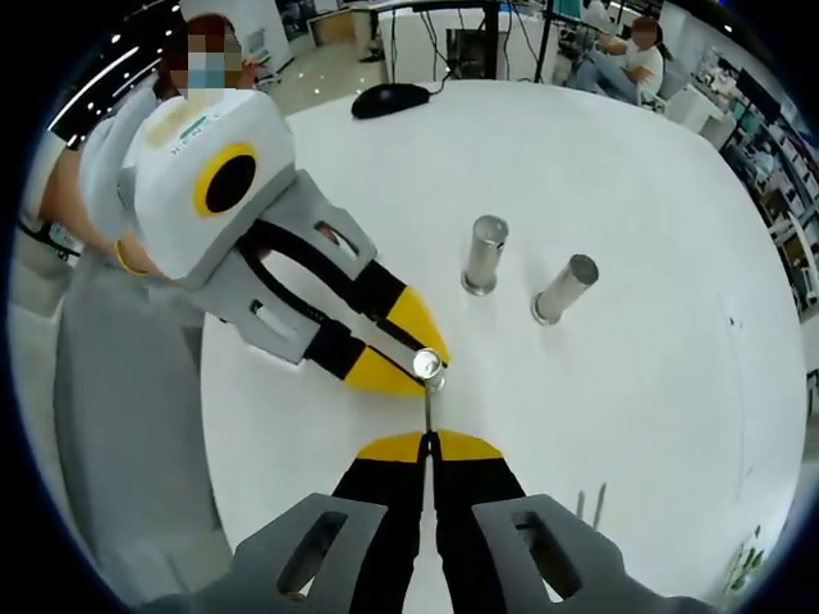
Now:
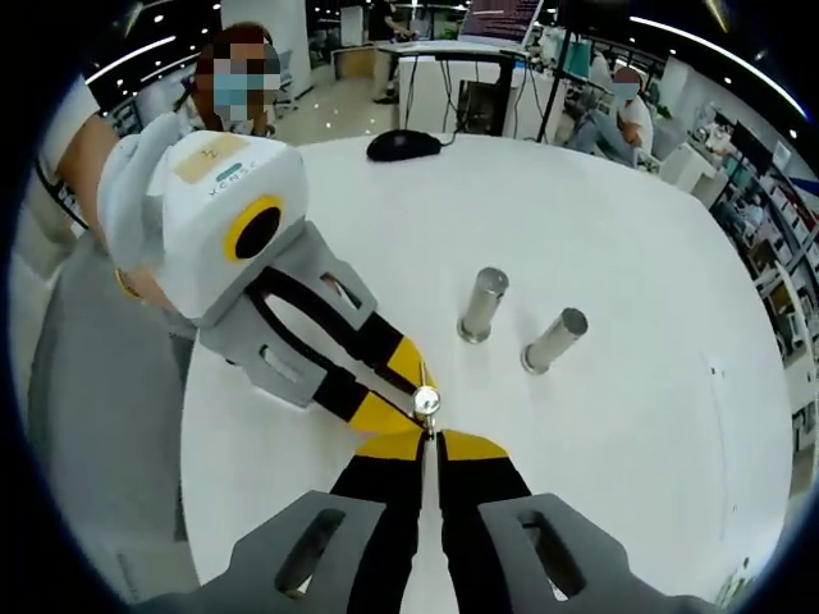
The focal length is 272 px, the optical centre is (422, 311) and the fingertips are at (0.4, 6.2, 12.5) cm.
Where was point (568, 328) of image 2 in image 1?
[578, 276]
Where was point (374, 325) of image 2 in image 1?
[372, 274]
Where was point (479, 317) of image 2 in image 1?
[482, 269]
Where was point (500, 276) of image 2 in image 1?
[500, 224]
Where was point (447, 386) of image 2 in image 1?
[454, 341]
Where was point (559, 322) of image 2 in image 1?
[568, 270]
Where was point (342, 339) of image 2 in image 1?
[341, 291]
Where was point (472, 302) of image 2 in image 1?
[472, 254]
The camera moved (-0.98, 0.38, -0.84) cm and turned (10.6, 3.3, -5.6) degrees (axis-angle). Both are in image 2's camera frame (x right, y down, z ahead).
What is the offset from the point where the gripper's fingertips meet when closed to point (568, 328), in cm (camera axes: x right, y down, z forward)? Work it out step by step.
Same point in image 1: (578, 276)
Lens distortion: too large to triangulate
Depth ≈ 14.3 cm
Right of the camera ≈ 8.6 cm
Down from the camera ≈ 1.0 cm
From the fingertips = (right, down, depth) − fingertips = (8.6, 1.0, 14.3) − (0.4, 6.2, 12.5) = (8.2, -5.2, 1.8) cm
Between the fingers? no
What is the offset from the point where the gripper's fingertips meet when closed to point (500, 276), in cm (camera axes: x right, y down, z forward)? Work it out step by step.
Same point in image 1: (500, 224)
Lens distortion: too large to triangulate
Depth ≈ 15.8 cm
Right of the camera ≈ 4.7 cm
Down from the camera ≈ -2.1 cm
From the fingertips = (right, down, depth) − fingertips = (4.7, -2.1, 15.8) − (0.4, 6.2, 12.5) = (4.3, -8.3, 3.3) cm
Between the fingers? no
